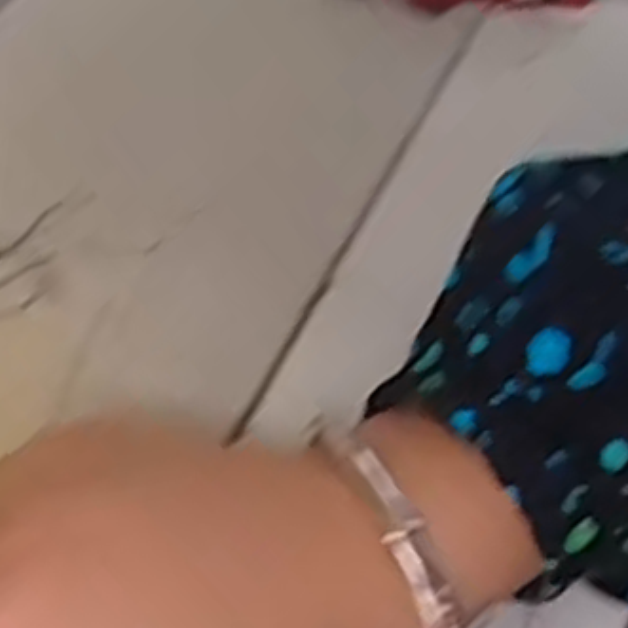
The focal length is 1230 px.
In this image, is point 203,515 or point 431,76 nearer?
point 203,515

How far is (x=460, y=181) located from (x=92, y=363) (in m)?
0.118

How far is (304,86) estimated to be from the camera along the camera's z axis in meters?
0.378

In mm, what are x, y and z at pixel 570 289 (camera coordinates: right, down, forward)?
(56, -5, 270)

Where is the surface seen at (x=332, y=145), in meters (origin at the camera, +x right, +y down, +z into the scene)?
(0.006, -0.051, 0.372)

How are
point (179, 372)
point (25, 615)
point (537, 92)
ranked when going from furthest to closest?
1. point (537, 92)
2. point (179, 372)
3. point (25, 615)

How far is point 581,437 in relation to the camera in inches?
10.27

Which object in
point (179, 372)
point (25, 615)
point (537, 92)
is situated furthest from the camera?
point (537, 92)

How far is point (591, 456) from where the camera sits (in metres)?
0.261

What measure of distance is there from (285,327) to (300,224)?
0.033 meters

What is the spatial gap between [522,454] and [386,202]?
0.123 m

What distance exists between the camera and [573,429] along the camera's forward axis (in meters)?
0.261

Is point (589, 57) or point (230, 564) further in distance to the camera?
point (589, 57)

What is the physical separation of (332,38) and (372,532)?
0.185 metres

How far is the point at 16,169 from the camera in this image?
0.365m

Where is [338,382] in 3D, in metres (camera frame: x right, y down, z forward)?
(0.007, 0.019, 0.334)

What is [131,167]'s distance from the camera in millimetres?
367

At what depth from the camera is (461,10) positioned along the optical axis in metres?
0.399

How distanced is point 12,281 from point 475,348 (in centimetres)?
14.6

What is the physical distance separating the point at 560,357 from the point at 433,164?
117mm

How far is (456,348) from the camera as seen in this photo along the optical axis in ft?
0.938

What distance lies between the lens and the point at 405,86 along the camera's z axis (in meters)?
0.385
